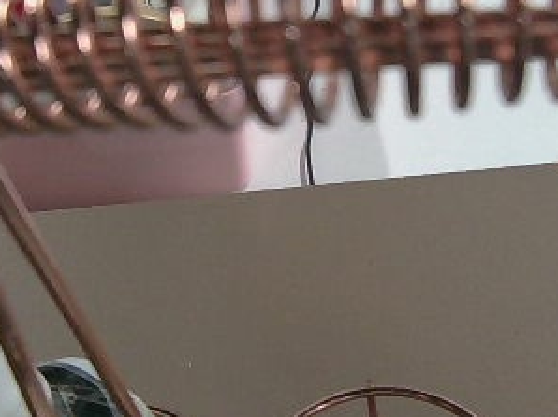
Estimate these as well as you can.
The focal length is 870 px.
From where the camera stands, is the spot at (221,373) or the spot at (58,4) closer?
(A) the spot at (221,373)
(B) the spot at (58,4)
B
Which one is closer to the lens, the spot at (390,45) or the spot at (351,217), in this image?
(A) the spot at (351,217)
(B) the spot at (390,45)
B
farther from camera: the spot at (461,186) or the spot at (133,410)?
(A) the spot at (133,410)
(B) the spot at (461,186)
B
